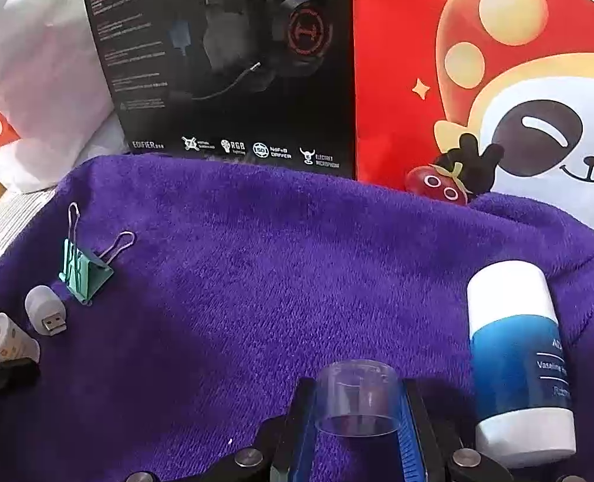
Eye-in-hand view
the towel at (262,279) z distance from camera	17 centimetres
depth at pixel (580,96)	10 centimetres
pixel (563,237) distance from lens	12 centimetres
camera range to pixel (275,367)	14 centimetres
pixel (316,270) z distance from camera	17 centimetres
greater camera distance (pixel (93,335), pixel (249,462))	Pixel (93,335)
